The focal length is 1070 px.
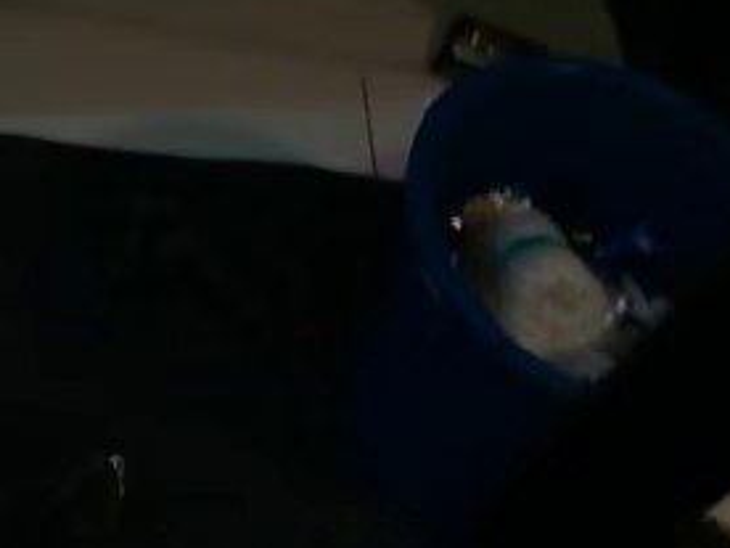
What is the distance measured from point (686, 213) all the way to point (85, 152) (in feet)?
1.590

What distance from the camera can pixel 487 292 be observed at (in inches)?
27.81

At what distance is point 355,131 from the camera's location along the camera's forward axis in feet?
3.253

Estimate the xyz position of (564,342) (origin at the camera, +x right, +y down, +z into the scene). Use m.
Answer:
(0.130, 0.045, 0.706)

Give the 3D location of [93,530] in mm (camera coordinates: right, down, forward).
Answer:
(-26, 24, 100)

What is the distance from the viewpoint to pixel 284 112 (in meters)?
0.980

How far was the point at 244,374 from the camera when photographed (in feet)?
2.691

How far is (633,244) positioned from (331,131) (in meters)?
0.320

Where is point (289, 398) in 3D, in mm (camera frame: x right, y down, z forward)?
(-59, 96, 819)

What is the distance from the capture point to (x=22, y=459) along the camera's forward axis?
733 mm

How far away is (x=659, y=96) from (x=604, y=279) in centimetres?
13.4

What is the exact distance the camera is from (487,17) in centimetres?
114.0

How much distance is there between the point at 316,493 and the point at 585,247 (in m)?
0.269

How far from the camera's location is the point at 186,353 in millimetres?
817

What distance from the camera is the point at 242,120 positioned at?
0.961 meters

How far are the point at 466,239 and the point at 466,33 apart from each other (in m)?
0.418

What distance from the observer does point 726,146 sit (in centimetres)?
76.0

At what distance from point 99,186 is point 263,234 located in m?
0.141
